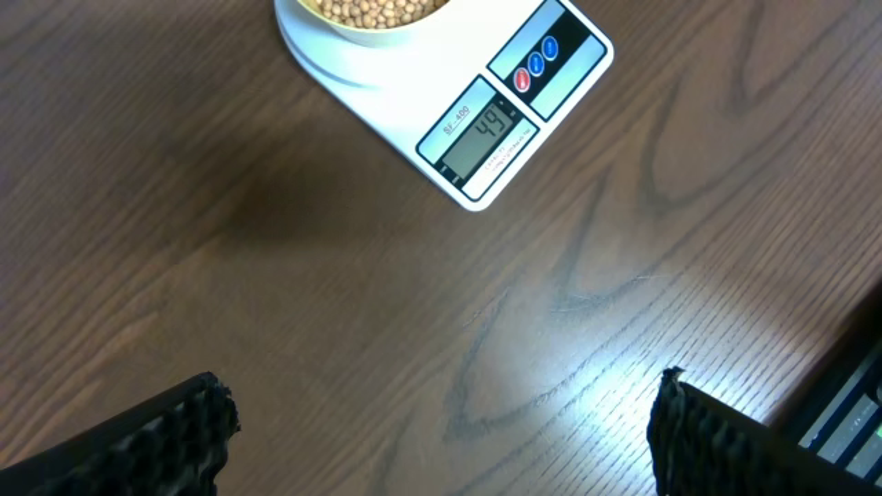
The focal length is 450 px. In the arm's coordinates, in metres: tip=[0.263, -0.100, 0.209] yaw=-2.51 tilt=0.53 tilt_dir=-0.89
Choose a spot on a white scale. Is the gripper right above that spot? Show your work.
White scale: at (466, 94)
Spot straight below the gripper: (449, 320)
Offset right in the picture ≈ 0.009 m
Offset up in the picture ≈ 0.151 m
Picture right, in the arm's axes = (cos(yaw), sin(yaw)) = (cos(-2.51), sin(-2.51)) = (-0.807, -0.590)
Picture up, in the arm's axes = (-sin(yaw), cos(yaw)) = (0.590, -0.807)
Move = offset right × picture right + offset up × picture up = 0.009 × (-0.807, -0.590) + 0.151 × (0.590, -0.807) = (0.082, -0.127) m
New position = tip + move = (0.263, -0.100) + (0.082, -0.127) = (0.345, -0.227) m
Distance to move = √(0.082² + (-0.127)²) = 0.151 m
Lined up (within 0.02 m)? 0.151 ≥ 0.02, so no
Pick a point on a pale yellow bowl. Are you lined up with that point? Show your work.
Pale yellow bowl: at (365, 36)
Spot straight below the gripper: (449, 320)
Offset right in the picture ≈ -0.048 m
Offset up in the picture ≈ 0.161 m
Picture right, in the arm's axes = (cos(yaw), sin(yaw)) = (cos(-2.51), sin(-2.51)) = (-0.807, -0.590)
Picture up, in the arm's axes = (-sin(yaw), cos(yaw)) = (0.590, -0.807)
Move = offset right × picture right + offset up × picture up = -0.048 × (-0.807, -0.590) + 0.161 × (0.590, -0.807) = (0.134, -0.102) m
New position = tip + move = (0.263, -0.100) + (0.134, -0.102) = (0.397, -0.202) m
Distance to move = √(0.134² + (-0.102)²) = 0.168 m
Lined up (within 0.02 m)? 0.168 ≥ 0.02, so no
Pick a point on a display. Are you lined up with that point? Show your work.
Display: at (491, 124)
Spot straight below the gripper: (449, 320)
Offset right in the picture ≈ 0.026 m
Offset up in the picture ≈ 0.132 m
Picture right, in the arm's axes = (cos(yaw), sin(yaw)) = (cos(-2.51), sin(-2.51)) = (-0.807, -0.590)
Picture up, in the arm's axes = (-sin(yaw), cos(yaw)) = (0.590, -0.807)
Move = offset right × picture right + offset up × picture up = 0.026 × (-0.807, -0.590) + 0.132 × (0.590, -0.807) = (0.057, -0.122) m
New position = tip + move = (0.263, -0.100) + (0.057, -0.122) = (0.320, -0.222) m
Distance to move = √(0.057² + (-0.122)²) = 0.135 m
Lined up (within 0.02 m)? 0.135 ≥ 0.02, so no
